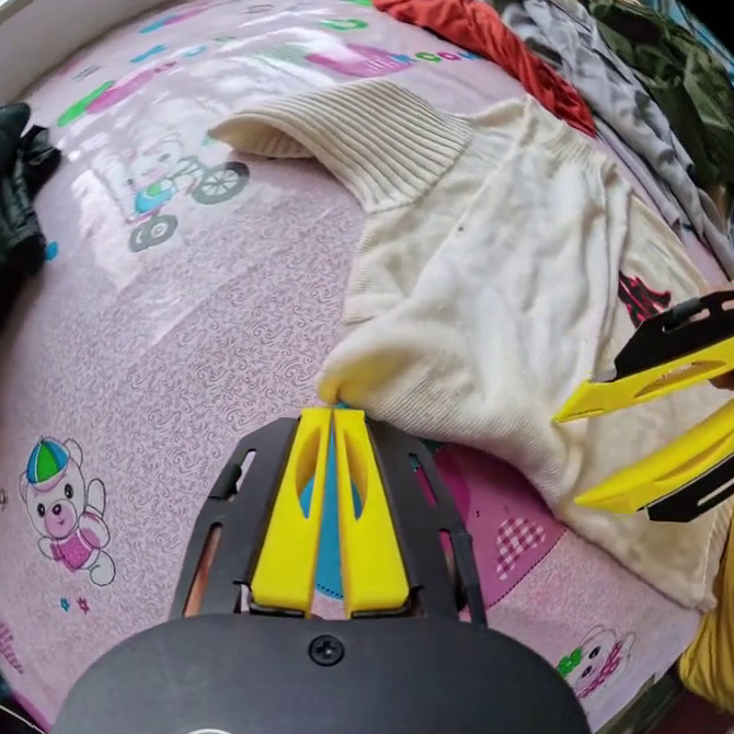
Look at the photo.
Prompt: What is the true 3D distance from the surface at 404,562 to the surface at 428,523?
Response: 1.4 cm

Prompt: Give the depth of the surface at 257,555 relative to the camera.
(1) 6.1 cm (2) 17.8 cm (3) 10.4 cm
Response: (1)

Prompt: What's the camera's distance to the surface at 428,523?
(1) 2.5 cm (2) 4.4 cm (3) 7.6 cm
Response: (3)

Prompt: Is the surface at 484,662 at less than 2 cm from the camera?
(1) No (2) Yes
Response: (1)

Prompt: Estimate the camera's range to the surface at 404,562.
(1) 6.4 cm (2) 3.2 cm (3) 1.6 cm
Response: (1)

